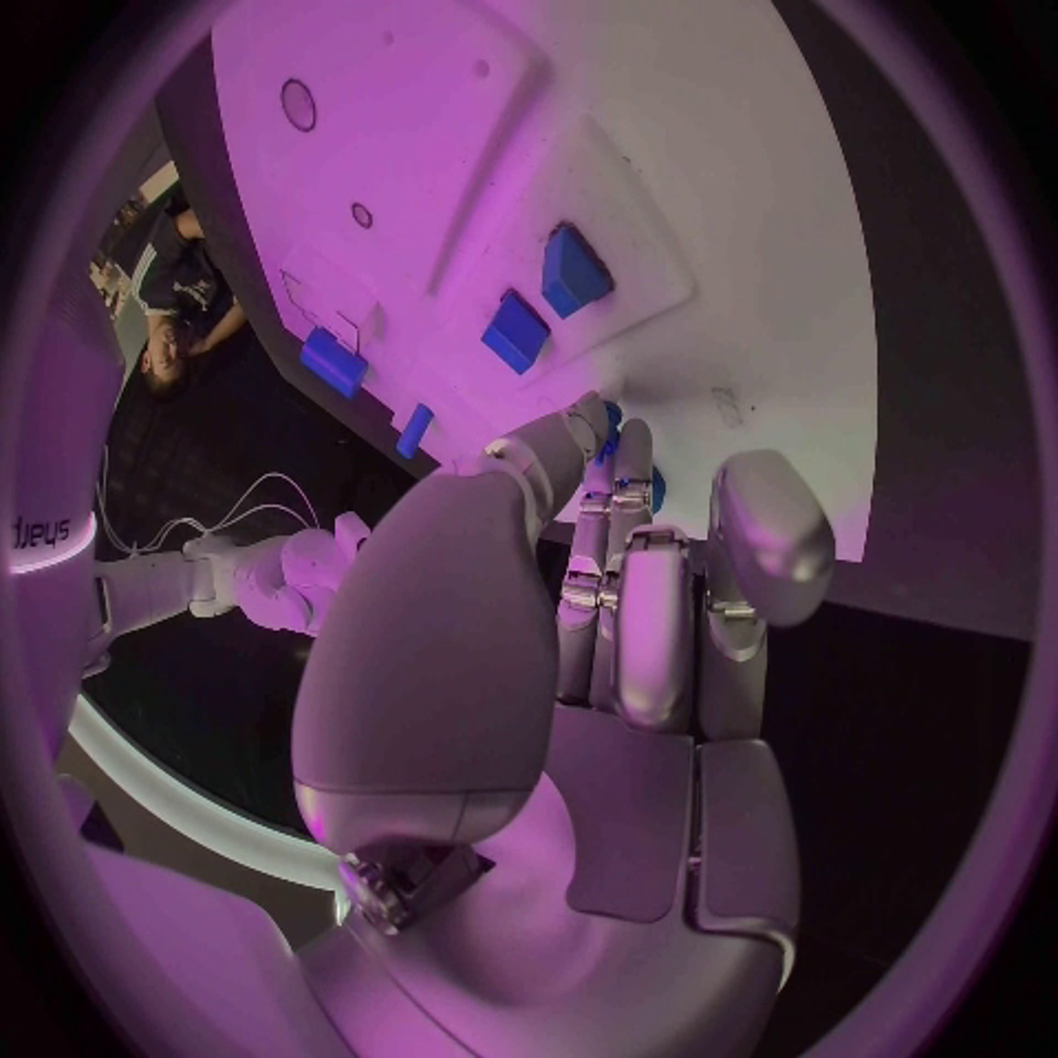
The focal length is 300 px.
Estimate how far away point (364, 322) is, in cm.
15.3
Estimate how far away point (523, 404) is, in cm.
17.9
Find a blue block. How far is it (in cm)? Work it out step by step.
Position in the image: (516, 331)
Opposite edges: (496, 313), (536, 353)
Size in the image = √((536 − 496)² + (353 − 313)²) = 57 px
True size ≈ 1.9 cm
Depth = focal length × true size ÷ size in the image = 300 × 1.9 ÷ 57 = 10.0 cm
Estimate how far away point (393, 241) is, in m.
0.099
